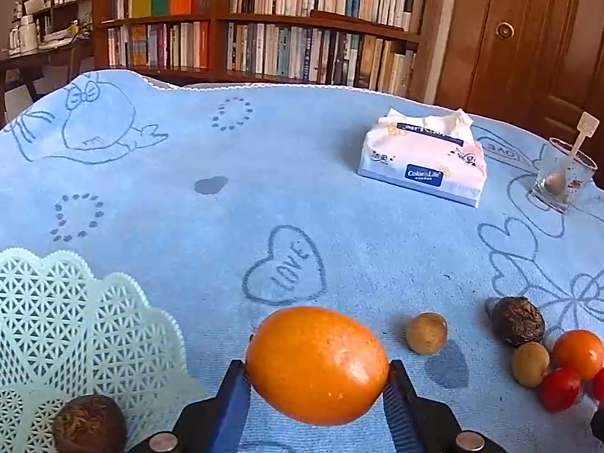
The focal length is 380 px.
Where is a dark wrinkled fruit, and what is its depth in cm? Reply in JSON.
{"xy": [87, 426], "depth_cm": 14.0}
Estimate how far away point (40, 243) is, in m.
0.24
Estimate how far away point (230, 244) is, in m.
0.28
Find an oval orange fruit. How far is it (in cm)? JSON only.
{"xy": [316, 362], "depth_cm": 10.2}
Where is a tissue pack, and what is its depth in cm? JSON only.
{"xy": [432, 155], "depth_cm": 34.3}
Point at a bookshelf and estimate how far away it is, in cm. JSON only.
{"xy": [217, 16], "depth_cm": 120.7}
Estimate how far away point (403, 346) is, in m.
0.23
